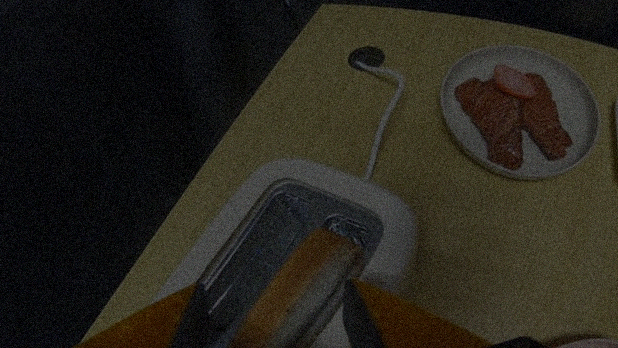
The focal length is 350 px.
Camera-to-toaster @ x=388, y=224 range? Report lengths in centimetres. It's 19.7 centimeters away.
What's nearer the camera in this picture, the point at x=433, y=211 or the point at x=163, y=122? The closer one is the point at x=433, y=211.
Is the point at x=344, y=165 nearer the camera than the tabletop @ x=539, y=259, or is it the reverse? The tabletop @ x=539, y=259 is nearer the lens.
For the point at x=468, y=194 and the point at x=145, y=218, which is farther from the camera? My answer is the point at x=145, y=218.
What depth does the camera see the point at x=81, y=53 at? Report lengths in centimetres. About 58.5 centimeters from the camera.
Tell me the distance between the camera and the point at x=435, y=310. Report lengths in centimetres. Somewhere near 30.2 centimeters.
